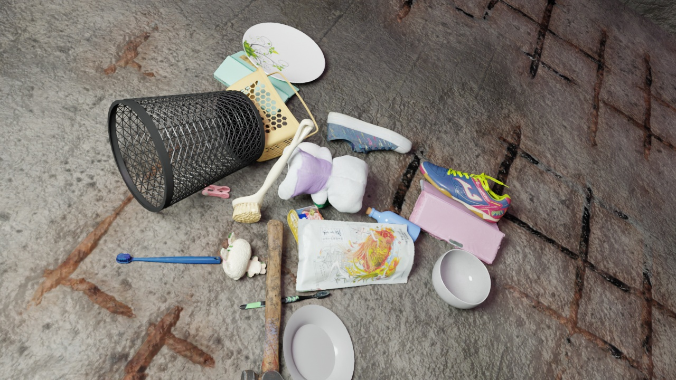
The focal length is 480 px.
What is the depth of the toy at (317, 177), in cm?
104.7
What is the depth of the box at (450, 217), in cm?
120.3
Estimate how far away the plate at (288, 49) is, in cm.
131.7
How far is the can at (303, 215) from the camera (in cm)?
104.7
